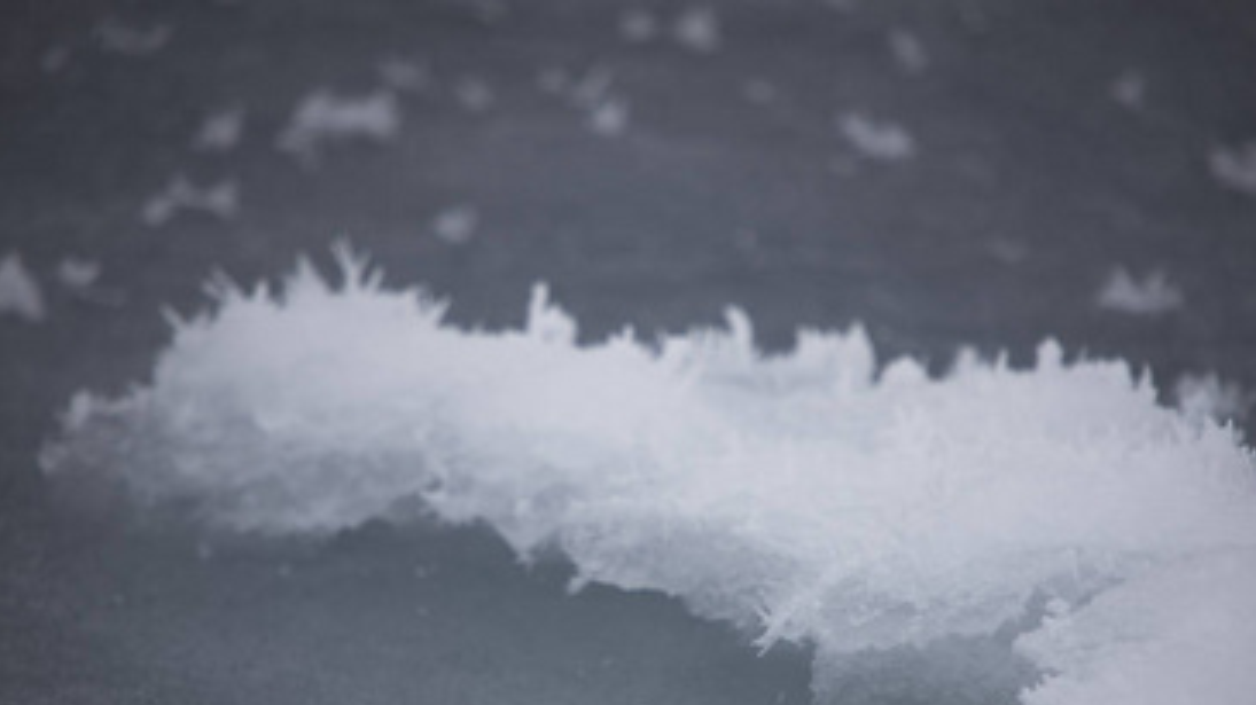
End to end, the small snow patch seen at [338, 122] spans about 5 centimetres.
